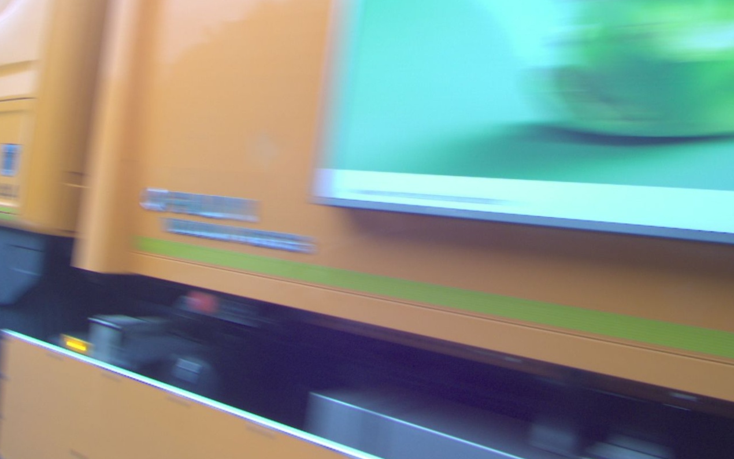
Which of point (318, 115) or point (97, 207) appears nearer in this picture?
point (318, 115)

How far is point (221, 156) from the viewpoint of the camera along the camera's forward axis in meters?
1.77

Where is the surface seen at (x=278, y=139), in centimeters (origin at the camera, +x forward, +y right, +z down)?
(183, -28, -28)

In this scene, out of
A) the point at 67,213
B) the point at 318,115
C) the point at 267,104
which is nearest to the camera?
the point at 318,115

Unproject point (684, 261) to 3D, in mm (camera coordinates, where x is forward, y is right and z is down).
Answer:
(1044, 575, 56)

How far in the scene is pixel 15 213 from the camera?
2.24 m

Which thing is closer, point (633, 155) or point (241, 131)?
point (633, 155)

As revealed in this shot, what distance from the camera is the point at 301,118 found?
61.9 inches

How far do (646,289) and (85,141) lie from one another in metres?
1.99

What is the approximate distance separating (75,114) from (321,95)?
1.23 metres

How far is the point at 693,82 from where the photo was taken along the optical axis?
3.34 feet

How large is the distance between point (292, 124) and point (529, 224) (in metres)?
0.75

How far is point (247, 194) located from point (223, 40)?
0.53m

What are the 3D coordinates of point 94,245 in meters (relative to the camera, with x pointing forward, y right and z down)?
(2.11, -1.02, 0.06)

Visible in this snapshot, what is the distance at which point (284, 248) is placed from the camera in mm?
1718

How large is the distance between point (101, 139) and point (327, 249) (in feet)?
3.83

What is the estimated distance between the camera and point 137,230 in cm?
221

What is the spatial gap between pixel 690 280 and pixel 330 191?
805mm

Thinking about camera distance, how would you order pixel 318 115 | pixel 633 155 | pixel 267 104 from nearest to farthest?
pixel 633 155, pixel 318 115, pixel 267 104

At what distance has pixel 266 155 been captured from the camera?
1.71m

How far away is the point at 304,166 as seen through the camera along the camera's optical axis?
1550 mm

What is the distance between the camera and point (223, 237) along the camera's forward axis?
6.32 ft

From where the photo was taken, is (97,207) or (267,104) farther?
(97,207)
